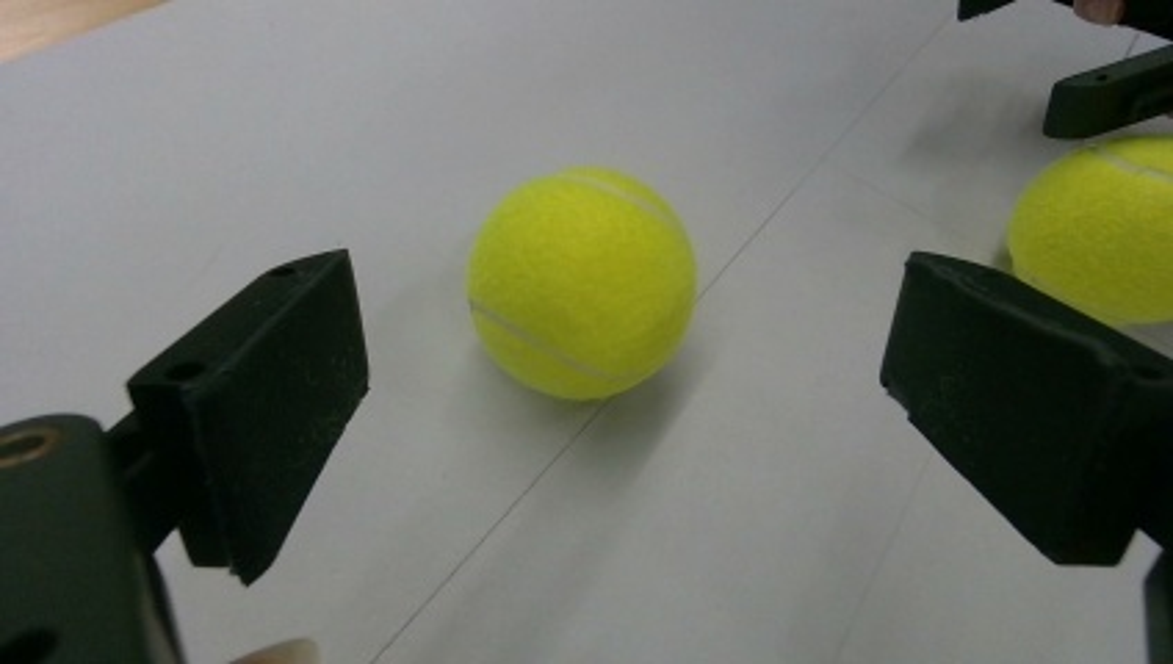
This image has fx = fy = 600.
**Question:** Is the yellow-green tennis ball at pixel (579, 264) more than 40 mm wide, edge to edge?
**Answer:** yes

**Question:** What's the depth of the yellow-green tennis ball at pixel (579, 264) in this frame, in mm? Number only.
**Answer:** 146

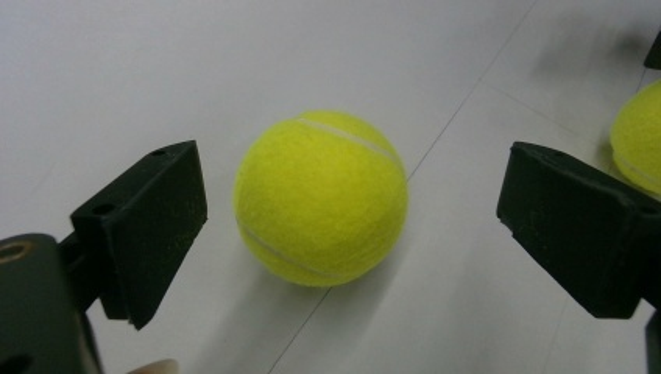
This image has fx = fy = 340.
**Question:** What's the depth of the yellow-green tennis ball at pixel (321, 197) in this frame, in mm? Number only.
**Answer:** 101

